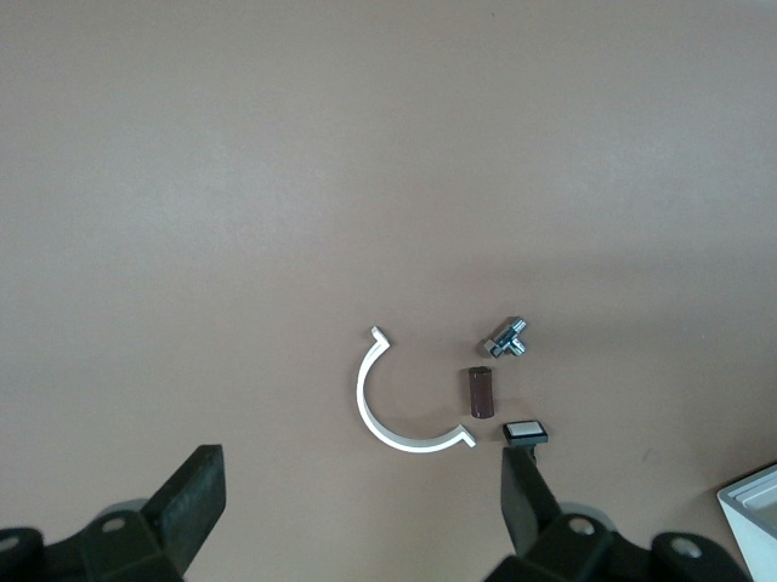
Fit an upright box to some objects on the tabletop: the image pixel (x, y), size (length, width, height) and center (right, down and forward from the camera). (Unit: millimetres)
1. white curved plastic piece: [458, 434], [197, 92, 21], [14, 148, 604] mm

